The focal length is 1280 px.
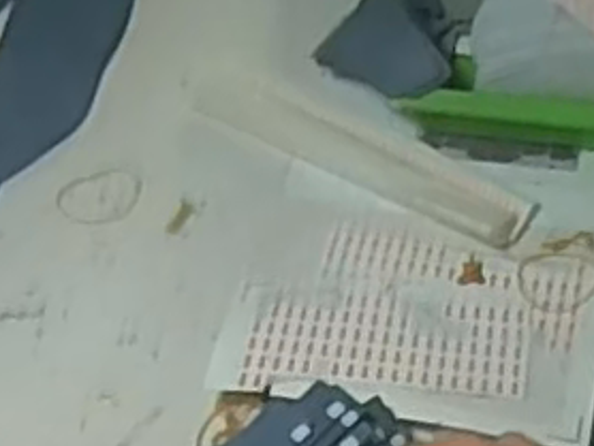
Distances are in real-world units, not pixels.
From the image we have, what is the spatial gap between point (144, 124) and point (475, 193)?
193mm

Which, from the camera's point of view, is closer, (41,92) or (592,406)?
(592,406)

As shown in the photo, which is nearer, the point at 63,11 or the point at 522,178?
the point at 522,178

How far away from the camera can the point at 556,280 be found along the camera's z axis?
2.048 ft

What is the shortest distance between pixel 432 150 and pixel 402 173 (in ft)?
0.076

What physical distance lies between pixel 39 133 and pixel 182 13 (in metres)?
0.114

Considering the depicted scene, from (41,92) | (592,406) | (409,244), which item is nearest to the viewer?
(592,406)

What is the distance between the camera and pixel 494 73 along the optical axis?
2.138 feet

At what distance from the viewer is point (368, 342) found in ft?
1.988

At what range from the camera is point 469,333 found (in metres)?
0.609

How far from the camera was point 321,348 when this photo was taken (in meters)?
0.604

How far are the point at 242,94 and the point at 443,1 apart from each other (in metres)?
0.121

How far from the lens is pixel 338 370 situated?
0.594 metres

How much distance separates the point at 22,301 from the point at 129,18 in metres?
0.205

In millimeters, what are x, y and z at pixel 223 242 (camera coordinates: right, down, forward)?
(-38, 10, 669)

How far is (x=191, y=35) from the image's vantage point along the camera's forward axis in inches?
29.88

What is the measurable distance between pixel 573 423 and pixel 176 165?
0.864ft

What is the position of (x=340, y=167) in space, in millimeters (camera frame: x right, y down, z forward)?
(23, -29, 678)

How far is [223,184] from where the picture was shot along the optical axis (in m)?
0.691

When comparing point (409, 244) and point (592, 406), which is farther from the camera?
point (409, 244)

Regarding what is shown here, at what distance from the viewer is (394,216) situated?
65.4 cm

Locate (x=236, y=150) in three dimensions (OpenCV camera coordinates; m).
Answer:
(-0.032, -0.039, 0.701)

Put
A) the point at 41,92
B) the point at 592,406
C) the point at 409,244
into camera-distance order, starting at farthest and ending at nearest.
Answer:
the point at 41,92 → the point at 409,244 → the point at 592,406
